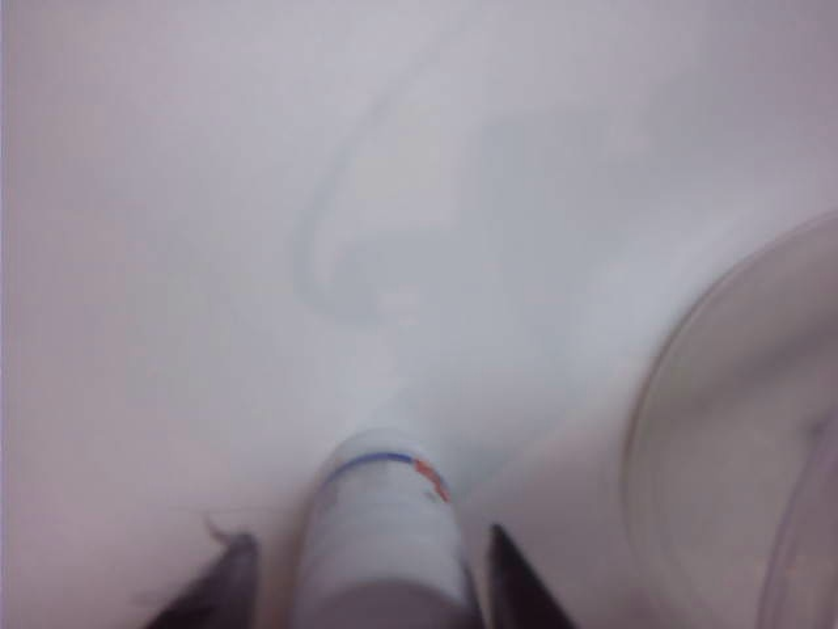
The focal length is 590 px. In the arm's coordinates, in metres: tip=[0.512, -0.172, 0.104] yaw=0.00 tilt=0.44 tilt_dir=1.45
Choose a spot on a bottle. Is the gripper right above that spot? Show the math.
Bottle: pixel (386, 518)
Where the gripper would land: (372, 554)
Gap right in the image ≈ 0.002 m
Gap up in the image ≈ 0.003 m
Image right, in the arm's axes = (cos(yaw), sin(yaw)) = (cos(0.00), sin(0.00)) = (1.000, 0.000)
Image up, in the arm's axes = (-sin(yaw), cos(yaw)) = (0.000, 1.000)
Move = gap right × image right + gap up × image up = 0.002 × (1.000, 0.000) + 0.003 × (0.000, 1.000) = (0.002, 0.003) m
Target = tip + move = (0.512, -0.172) + (0.002, 0.003) = (0.514, -0.169) m
Length of the move = √(0.002² + 0.003²) = 0.004 m
Lined up (within 0.02 m)? 0.004 < 0.02, so yes
